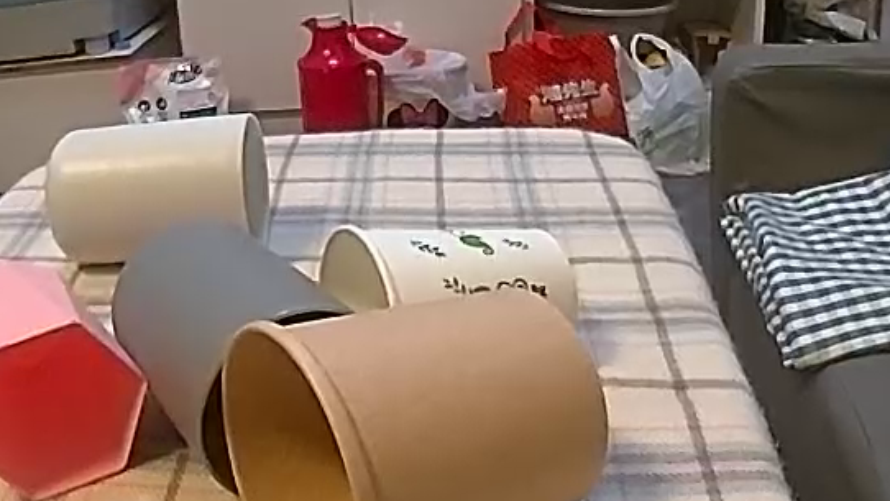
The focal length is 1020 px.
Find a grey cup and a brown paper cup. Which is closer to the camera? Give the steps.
Grey cup: at (199, 283), depth ~ 34.1 cm
Brown paper cup: at (417, 439), depth ~ 25.3 cm
Comparison: 25.3 < 34.1
Closer to the camera: brown paper cup
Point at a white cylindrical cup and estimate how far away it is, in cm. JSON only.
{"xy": [125, 186], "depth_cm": 46.6}
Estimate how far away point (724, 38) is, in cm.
207.5
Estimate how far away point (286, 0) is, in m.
1.91
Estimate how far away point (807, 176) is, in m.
1.04
